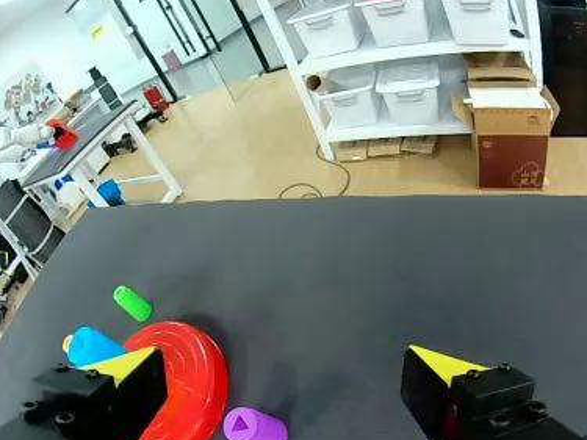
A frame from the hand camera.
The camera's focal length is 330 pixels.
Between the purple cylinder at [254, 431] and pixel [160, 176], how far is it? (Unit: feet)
The distance is about 7.7ft.
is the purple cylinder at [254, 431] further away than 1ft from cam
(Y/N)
N
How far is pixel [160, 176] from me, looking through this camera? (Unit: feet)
Pixel [160, 176] sits about 7.5ft away.
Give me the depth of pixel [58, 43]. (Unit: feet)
11.9ft or so.
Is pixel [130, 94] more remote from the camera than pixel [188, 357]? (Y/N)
Y
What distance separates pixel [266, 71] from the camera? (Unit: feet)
About 11.9ft.
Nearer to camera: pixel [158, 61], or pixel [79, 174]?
Pretty sure it's pixel [79, 174].
